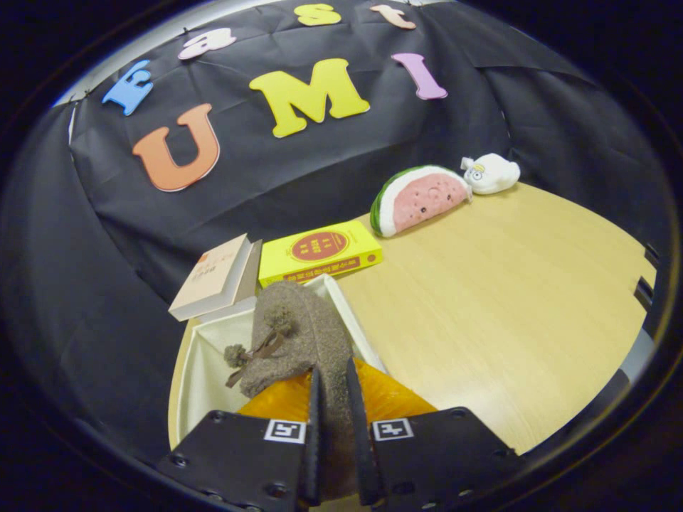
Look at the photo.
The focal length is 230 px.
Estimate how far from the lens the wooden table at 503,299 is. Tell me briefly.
Approximately 31.8 cm.

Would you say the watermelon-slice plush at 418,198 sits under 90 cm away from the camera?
Yes

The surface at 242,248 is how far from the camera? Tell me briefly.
54.0 cm from the camera.

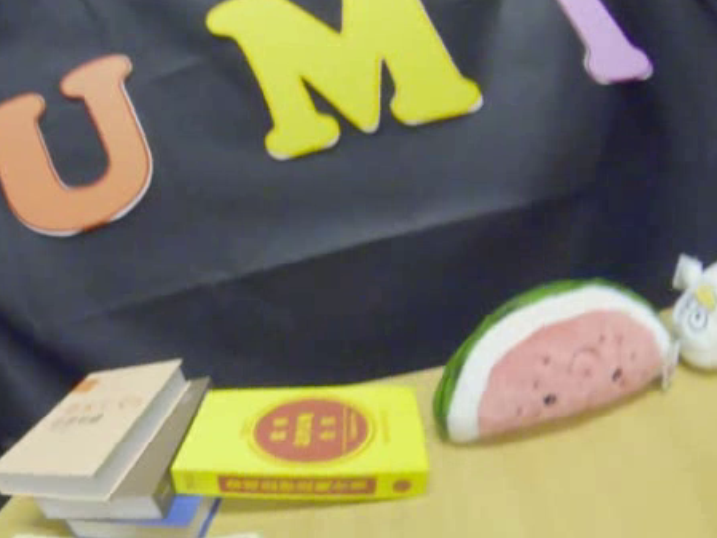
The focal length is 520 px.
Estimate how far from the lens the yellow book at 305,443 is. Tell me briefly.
Approximately 51.8 cm.

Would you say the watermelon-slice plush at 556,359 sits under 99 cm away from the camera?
Yes

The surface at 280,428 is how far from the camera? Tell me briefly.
54.2 cm from the camera.

